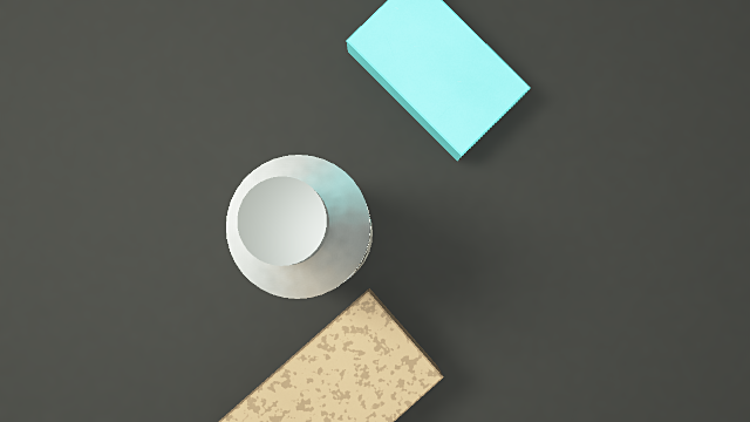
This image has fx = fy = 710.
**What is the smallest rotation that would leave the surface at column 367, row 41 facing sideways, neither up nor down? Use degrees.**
approximately 90°

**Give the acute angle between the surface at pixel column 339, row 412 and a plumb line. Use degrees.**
approximately 90°

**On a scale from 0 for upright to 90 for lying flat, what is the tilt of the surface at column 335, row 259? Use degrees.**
approximately 27°

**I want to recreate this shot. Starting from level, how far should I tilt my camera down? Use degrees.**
approximately 87°

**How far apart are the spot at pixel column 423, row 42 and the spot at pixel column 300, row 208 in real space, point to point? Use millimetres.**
approximately 169 millimetres

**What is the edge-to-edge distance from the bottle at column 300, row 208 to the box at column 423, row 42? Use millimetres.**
approximately 53 millimetres

